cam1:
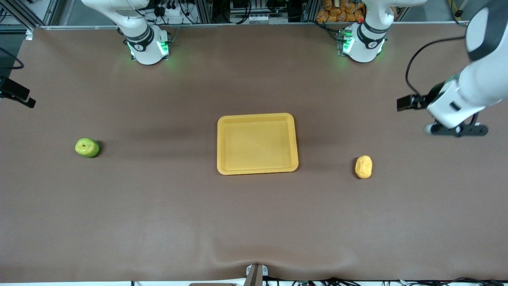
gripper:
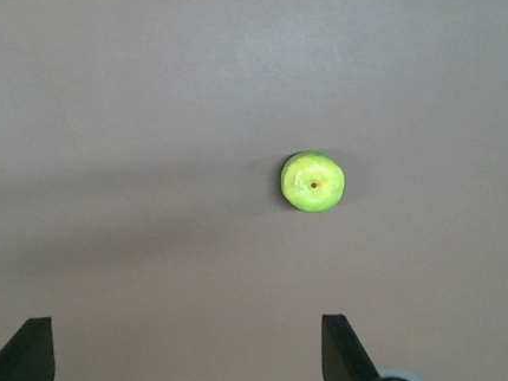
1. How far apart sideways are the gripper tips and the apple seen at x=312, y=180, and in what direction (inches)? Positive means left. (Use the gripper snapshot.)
-5.3
